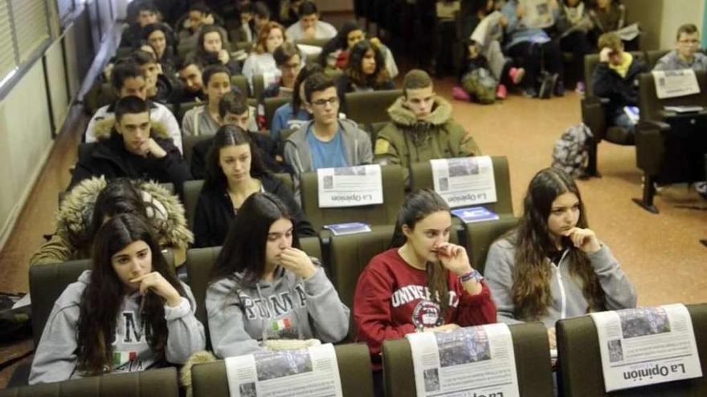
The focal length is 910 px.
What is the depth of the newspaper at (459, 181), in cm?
409.8
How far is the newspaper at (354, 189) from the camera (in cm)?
409.8
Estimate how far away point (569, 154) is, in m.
6.250
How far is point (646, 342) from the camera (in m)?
2.521
